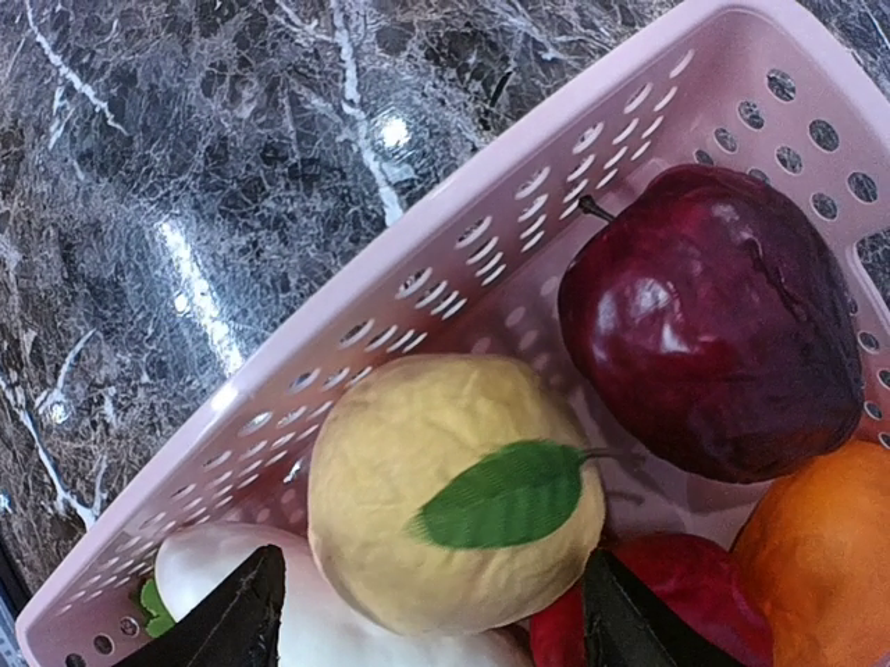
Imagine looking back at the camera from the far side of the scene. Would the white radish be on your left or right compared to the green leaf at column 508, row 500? right
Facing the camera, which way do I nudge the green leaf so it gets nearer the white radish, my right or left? right
